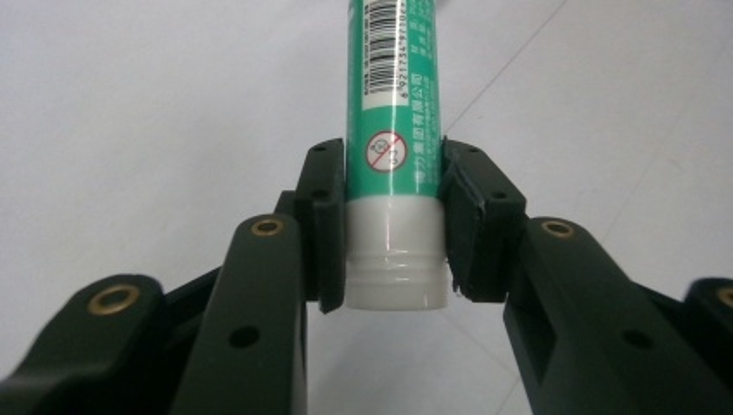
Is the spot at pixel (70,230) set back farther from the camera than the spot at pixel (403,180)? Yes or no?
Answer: yes
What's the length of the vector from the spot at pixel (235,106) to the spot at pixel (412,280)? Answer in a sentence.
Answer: The spot at pixel (412,280) lies at a distance from the spot at pixel (235,106) of about 15.1 cm.
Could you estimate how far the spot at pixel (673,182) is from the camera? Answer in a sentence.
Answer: The spot at pixel (673,182) has a depth from the camera of 19.3 cm.
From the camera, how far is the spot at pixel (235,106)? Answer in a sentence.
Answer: From the viewpoint of this photo, the spot at pixel (235,106) is 18.9 cm away.
